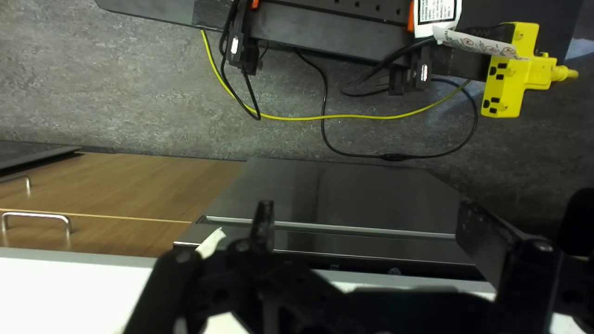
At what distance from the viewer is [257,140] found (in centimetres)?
124.3

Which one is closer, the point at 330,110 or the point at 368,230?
the point at 368,230

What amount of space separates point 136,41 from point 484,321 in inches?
53.10

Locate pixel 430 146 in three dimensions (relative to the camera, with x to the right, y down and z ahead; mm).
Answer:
(478, -76, 1228)

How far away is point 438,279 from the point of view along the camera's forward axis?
0.454 meters

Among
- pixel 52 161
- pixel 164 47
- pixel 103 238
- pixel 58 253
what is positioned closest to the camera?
pixel 58 253

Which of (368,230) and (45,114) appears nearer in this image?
(368,230)

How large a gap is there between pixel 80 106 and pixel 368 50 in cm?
119.4

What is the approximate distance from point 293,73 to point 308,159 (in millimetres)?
308

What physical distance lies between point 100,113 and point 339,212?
3.426 feet

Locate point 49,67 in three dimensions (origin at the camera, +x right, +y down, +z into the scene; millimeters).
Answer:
(-894, -358, 1224)

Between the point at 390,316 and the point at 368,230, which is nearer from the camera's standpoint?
the point at 390,316

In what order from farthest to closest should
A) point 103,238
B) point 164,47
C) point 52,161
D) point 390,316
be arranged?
1. point 164,47
2. point 52,161
3. point 103,238
4. point 390,316

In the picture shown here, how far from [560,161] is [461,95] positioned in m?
0.442

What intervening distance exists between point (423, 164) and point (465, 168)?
15.4 cm

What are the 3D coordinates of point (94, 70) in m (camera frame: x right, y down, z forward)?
(-0.727, -0.347, 1.215)

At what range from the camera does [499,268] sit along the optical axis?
0.418 ft

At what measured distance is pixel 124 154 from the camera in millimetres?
1226

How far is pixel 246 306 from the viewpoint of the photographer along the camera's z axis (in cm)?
11.6

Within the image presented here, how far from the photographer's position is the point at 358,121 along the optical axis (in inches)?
47.81

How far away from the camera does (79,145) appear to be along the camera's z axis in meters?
1.276

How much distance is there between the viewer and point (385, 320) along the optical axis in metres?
0.075

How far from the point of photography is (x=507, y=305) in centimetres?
8.0
